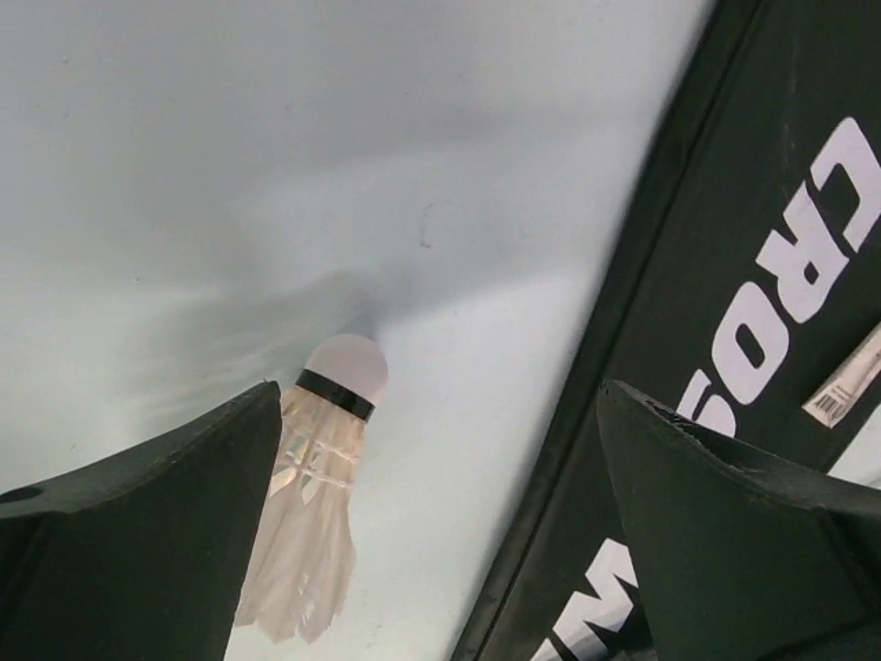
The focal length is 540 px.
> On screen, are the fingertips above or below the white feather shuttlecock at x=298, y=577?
above
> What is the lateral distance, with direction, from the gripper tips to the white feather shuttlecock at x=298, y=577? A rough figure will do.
4 centimeters to the left
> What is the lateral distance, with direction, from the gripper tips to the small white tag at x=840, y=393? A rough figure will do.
21 centimeters to the right
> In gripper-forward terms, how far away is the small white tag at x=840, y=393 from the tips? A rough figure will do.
7 centimeters
